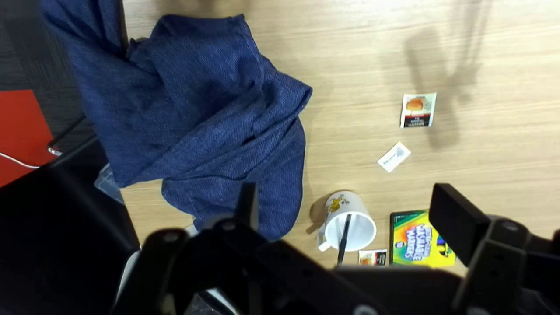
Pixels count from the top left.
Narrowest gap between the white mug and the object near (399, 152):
69 mm
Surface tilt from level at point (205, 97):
6°
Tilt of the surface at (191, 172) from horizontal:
27°
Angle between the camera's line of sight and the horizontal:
61°
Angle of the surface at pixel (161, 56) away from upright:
70°
